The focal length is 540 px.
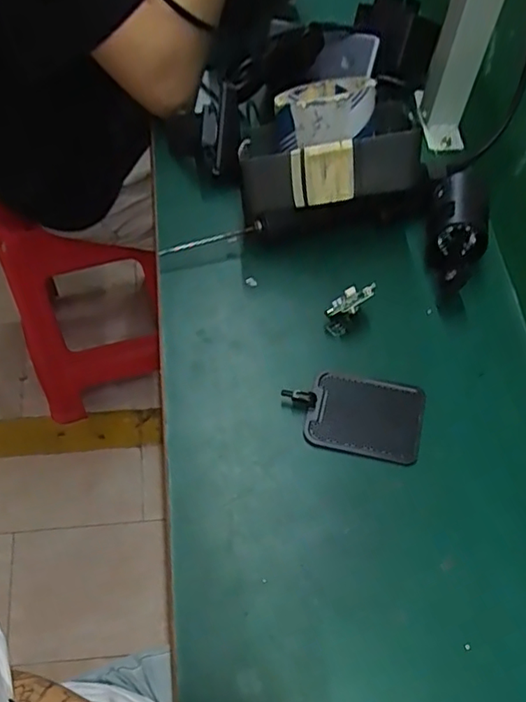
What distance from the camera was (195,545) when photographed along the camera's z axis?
0.40m

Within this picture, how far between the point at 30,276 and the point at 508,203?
2.610ft

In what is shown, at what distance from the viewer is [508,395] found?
0.51 meters

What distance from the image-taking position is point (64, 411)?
1.35 meters

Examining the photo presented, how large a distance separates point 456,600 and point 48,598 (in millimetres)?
959

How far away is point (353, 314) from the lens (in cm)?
55.7

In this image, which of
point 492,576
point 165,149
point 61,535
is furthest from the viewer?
point 61,535

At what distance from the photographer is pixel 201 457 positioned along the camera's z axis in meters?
0.45

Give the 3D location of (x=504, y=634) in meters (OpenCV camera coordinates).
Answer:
(0.185, 0.215, 0.366)

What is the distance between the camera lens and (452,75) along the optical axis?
71.4 cm

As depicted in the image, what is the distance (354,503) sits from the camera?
17.01 inches

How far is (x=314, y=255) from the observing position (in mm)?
614

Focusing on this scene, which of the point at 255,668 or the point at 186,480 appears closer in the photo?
the point at 255,668

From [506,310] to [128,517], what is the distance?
0.93m

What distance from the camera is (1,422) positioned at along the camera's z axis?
1.32m

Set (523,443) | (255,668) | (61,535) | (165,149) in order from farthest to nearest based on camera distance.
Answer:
1. (61,535)
2. (165,149)
3. (523,443)
4. (255,668)

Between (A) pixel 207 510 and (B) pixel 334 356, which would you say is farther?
(B) pixel 334 356

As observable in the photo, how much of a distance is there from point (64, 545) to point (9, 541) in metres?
0.13

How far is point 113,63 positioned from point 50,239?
1.350ft

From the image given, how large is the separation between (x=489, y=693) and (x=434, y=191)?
1.577 ft

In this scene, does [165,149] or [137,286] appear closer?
[165,149]

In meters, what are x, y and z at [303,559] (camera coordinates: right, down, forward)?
(0.033, 0.168, 0.398)

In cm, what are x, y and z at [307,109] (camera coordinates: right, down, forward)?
(3.7, -18.7, 57.3)
